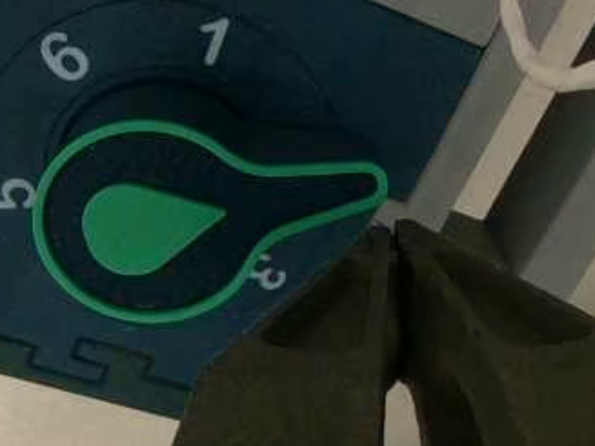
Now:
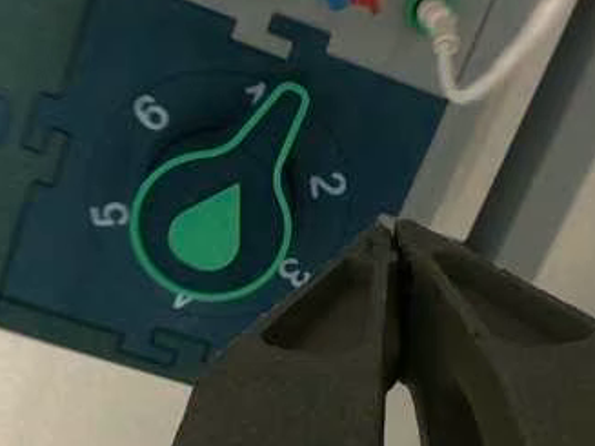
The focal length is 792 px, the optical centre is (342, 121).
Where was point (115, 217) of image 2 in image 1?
[18, 198]
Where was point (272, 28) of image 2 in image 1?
out of view
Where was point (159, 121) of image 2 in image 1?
[76, 68]
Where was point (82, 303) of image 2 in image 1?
out of view
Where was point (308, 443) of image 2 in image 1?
on the gripper
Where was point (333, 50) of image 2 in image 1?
out of view
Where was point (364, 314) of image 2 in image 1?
on the gripper
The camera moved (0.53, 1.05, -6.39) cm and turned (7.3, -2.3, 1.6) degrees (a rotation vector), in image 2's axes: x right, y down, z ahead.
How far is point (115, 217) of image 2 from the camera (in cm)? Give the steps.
Same point in image 1: (18, 198)
Lens distortion: small
Corrected for the turn = (18, 198) rotated by (-7.3, 2.3, -1.6) degrees = (52, 308)
Disparity in y = 308 - 217 = 91 px
Pixels from centre = 308 - 121 = 187 px
Depth = (focal length * move down - pixels from centre * move ahead) / disparity = (792 * 1.05 - 187 * (-6.39)) / 91 = (831.6 - (-1194.93)) / 91 = 2026.53 / 91 = 22.3 cm
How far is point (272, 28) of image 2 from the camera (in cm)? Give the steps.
Same point in image 1: out of view, so can't triangulate
Depth ~ 21.2 cm
